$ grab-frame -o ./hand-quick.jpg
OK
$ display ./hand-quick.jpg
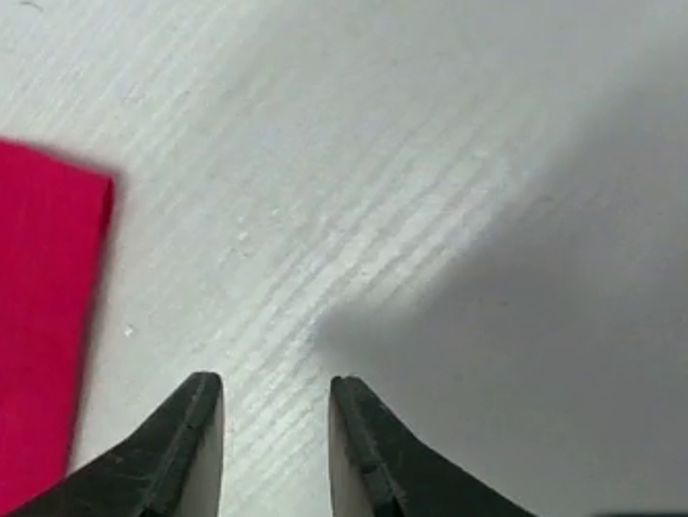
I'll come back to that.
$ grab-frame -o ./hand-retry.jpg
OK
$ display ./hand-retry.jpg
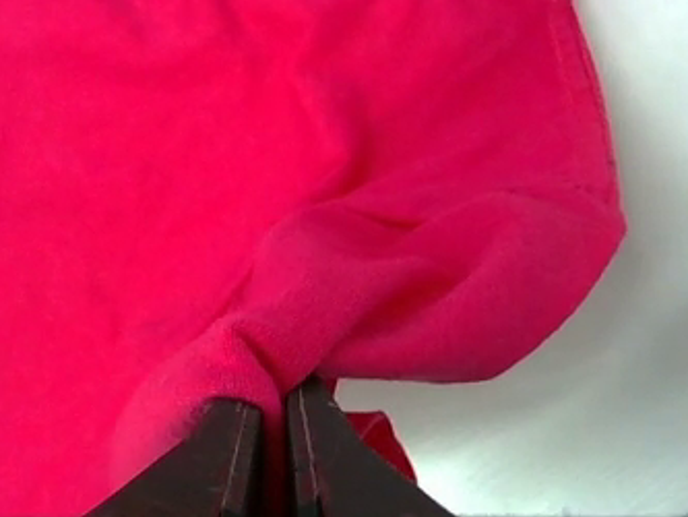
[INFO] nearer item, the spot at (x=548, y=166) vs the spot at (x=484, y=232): The spot at (x=484, y=232).
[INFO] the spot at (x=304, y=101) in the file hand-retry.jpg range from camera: 31.0 centimeters.
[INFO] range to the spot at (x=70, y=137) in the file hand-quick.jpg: 19.4 centimeters.
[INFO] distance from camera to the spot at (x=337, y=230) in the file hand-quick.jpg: 17.5 centimeters.
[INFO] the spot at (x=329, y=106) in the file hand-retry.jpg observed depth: 30.7 centimeters.
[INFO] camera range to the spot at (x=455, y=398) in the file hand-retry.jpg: 30.1 centimeters.
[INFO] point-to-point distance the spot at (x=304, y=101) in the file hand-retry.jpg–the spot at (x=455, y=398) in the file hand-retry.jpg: 12.4 centimeters.
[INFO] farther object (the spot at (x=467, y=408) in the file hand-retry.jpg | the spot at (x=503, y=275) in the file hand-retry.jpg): The spot at (x=467, y=408) in the file hand-retry.jpg.
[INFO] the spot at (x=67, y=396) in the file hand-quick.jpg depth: 19.4 centimeters.
